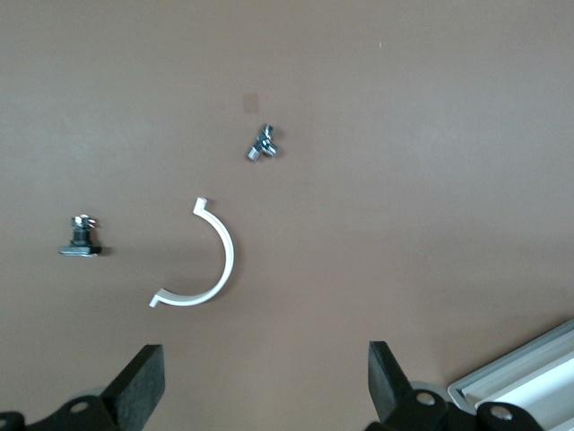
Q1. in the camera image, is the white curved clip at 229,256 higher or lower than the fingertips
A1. Higher

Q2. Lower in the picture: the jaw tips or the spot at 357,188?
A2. The jaw tips

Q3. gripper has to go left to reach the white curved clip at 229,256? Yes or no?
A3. Yes

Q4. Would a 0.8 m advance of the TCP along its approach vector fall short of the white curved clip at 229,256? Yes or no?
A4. No

